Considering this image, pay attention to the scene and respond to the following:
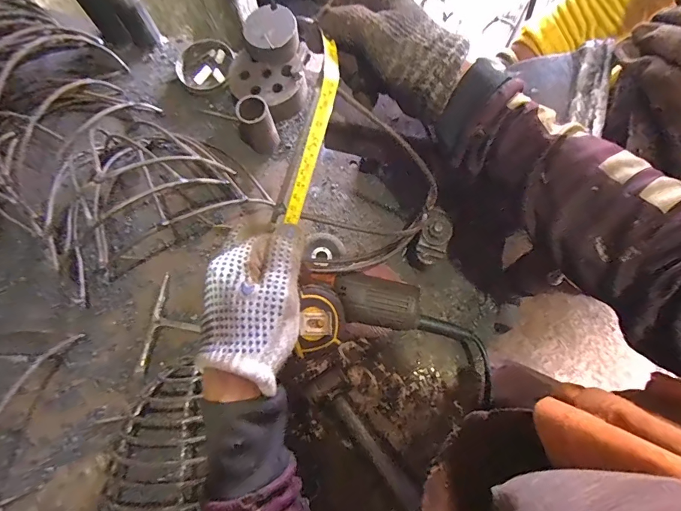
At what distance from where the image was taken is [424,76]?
1.012 feet

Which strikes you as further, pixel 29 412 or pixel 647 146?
pixel 29 412

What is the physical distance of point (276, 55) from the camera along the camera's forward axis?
0.54m

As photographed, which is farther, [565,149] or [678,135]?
[678,135]

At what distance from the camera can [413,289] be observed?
44.9 cm

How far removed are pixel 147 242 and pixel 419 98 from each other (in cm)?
41.0

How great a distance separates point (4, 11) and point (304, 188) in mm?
479

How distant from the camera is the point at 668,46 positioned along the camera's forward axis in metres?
0.30

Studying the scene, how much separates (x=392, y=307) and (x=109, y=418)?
37.4 centimetres

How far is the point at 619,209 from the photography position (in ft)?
0.85

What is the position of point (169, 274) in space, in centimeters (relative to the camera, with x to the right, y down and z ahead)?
(-23.2, 2.6, 51.7)

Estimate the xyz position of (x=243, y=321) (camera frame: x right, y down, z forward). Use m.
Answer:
(-0.068, 0.046, 0.264)

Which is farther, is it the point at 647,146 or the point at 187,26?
the point at 187,26

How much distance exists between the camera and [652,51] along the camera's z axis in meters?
0.31

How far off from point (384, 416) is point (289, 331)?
251 millimetres

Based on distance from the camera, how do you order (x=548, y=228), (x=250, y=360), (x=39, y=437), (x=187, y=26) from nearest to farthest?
(x=250, y=360), (x=548, y=228), (x=39, y=437), (x=187, y=26)

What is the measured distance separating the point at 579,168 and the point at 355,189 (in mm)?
314

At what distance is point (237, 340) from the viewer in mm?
261

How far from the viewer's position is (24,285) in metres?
0.51

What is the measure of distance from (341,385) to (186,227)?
0.30 meters

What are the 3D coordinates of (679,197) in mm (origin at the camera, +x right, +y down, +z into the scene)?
(220, -38, 247)

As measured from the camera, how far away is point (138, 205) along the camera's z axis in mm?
550

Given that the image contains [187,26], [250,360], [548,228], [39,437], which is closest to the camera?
[250,360]
